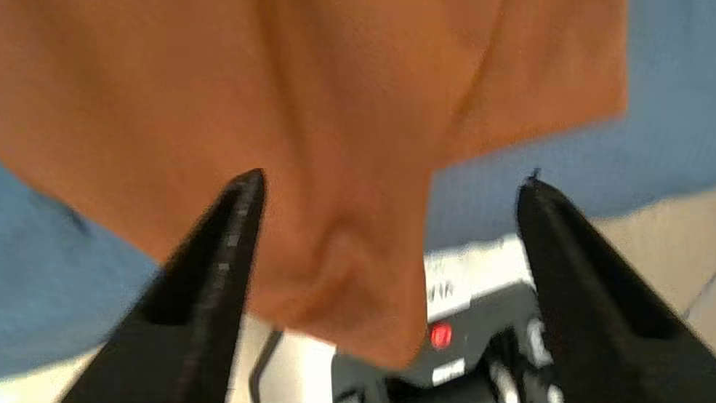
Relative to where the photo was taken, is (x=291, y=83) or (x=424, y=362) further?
(x=424, y=362)

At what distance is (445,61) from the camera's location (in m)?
0.19

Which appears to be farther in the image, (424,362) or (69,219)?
(424,362)

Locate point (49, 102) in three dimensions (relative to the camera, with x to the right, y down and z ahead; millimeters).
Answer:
(-106, -34, 161)

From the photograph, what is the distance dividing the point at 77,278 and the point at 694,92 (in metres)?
0.30

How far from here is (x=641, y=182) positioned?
10.04 inches

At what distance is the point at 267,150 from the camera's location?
7.45 inches

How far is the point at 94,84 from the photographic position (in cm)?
16.4

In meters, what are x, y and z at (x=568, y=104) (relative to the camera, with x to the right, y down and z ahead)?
(0.095, -0.044, 0.216)

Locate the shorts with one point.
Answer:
(339, 284)

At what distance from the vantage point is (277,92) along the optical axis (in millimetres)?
184

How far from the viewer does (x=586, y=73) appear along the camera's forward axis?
8.33 inches

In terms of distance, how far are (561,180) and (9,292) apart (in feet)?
0.83

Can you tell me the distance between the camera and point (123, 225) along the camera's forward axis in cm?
18.0

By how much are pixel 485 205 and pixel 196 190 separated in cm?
13.7

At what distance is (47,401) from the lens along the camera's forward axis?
2.323 ft
